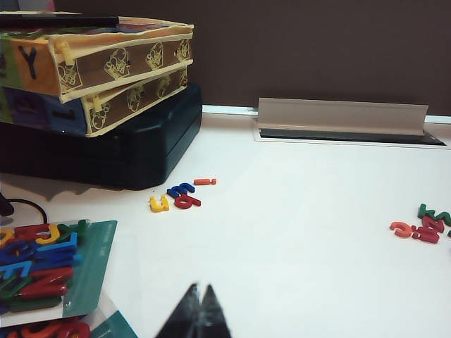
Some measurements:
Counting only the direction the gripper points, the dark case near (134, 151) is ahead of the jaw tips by 0.30m.
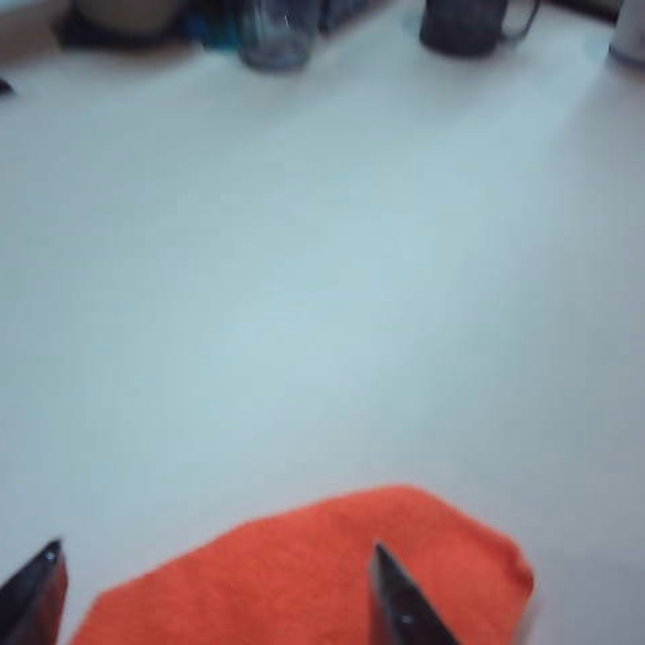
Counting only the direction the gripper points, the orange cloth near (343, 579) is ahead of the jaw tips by 0.10m.
